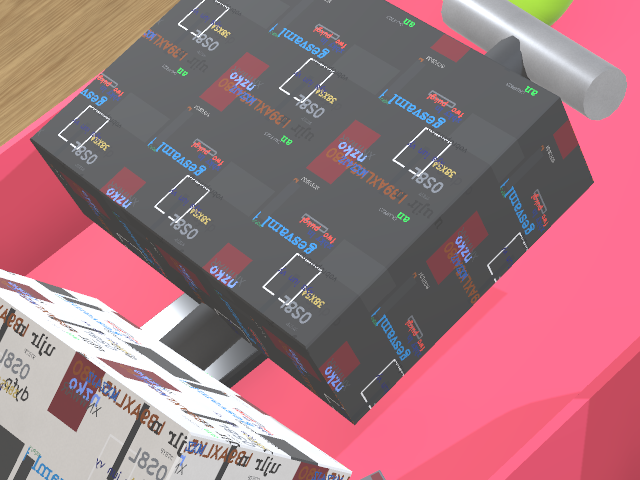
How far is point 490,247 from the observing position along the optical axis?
2.851 ft

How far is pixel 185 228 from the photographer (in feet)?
2.90

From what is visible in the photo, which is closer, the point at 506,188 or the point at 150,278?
the point at 506,188

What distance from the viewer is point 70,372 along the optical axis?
0.73 metres

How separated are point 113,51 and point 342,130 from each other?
228.5 cm

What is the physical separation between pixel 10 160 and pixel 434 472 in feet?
1.02

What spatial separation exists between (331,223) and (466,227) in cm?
5.8

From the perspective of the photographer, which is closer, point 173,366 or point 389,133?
point 173,366

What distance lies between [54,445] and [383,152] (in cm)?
21.9

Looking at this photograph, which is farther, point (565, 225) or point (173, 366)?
point (565, 225)

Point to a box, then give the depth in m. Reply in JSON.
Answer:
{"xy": [319, 177], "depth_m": 0.873}

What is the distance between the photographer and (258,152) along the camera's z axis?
2.939 ft

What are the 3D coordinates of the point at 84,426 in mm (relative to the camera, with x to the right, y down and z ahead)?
(-86, 68, 723)

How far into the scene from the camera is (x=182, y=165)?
0.91m

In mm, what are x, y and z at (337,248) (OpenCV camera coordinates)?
(7, 4, 845)

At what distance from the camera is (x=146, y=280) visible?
3.408 feet

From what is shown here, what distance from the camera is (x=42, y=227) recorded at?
3.514 ft

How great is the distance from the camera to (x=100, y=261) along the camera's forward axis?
1064mm
